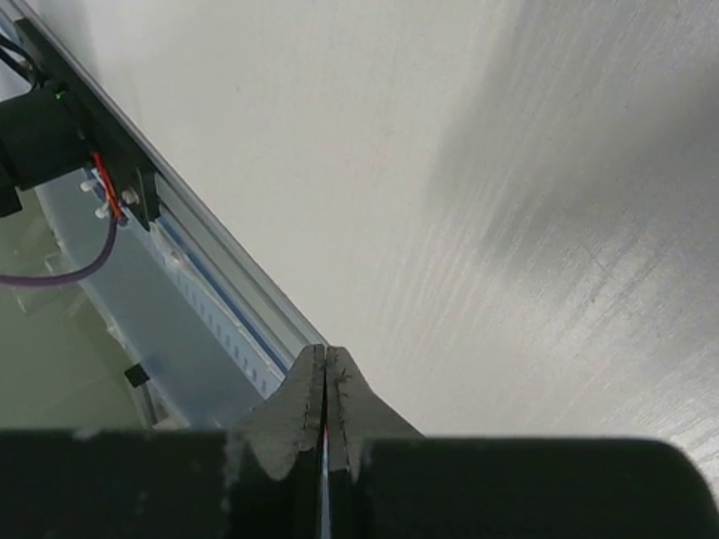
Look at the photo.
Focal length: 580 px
Say the depth of the bare table seen at (561, 128). (Unit: centimetres) Return JSON. Answer: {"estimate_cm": 13.1}
What margin of depth does the spot at pixel (180, 75) have over the spot at pixel (436, 20)? (Unit: centimetres) Return JSON. Answer: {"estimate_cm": 12.4}
Give me the range from the camera to the spot at pixel (128, 33). (Unit: centimetres) Return JSON. Answer: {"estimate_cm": 29.0}
Is the spot at pixel (608, 186) more distant from the camera than 6 cm? Return JSON. Answer: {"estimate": true}
What is the distance between the bare table seen at (561, 128) and the spot at pixel (426, 364), measured point to point? (Unit: centimetres) Return JSON. Answer: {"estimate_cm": 11.4}
For the spot at pixel (651, 90) and the spot at pixel (91, 29), which is farther from the camera? Return JSON. Answer: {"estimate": "spot at pixel (91, 29)"}
